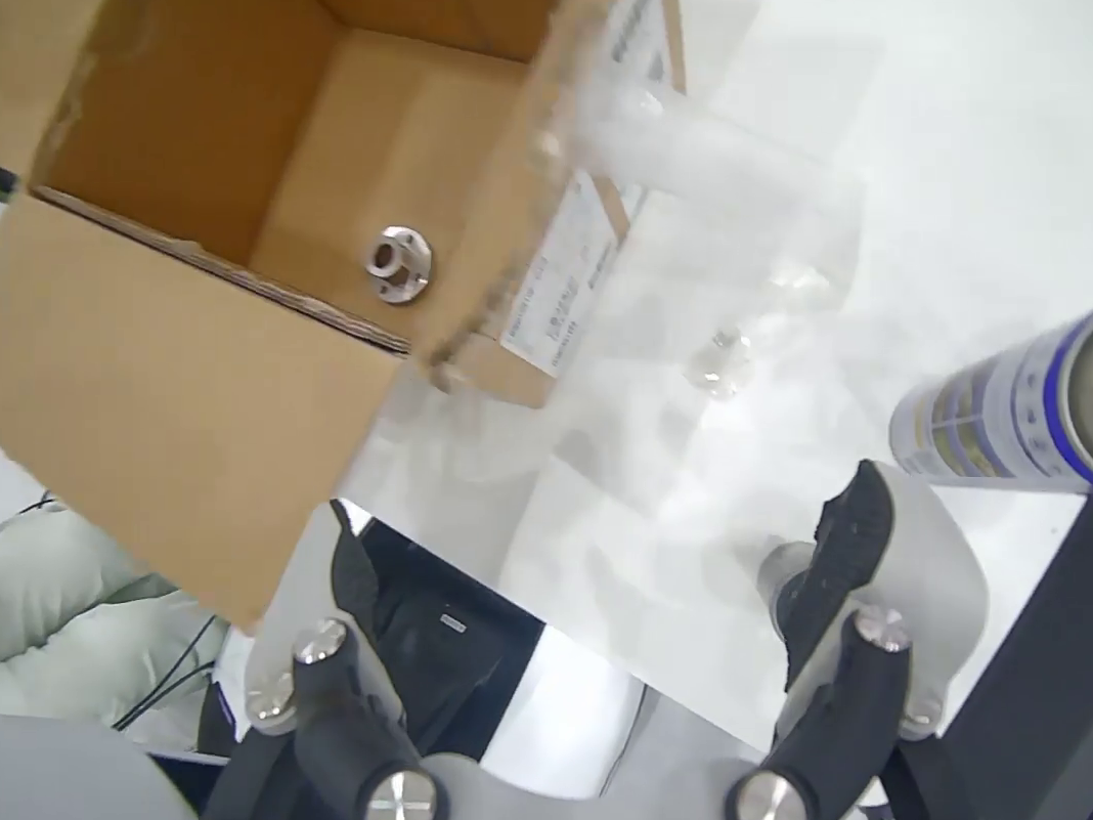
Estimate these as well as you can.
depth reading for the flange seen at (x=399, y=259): 345 millimetres
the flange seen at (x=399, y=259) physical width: 48 millimetres
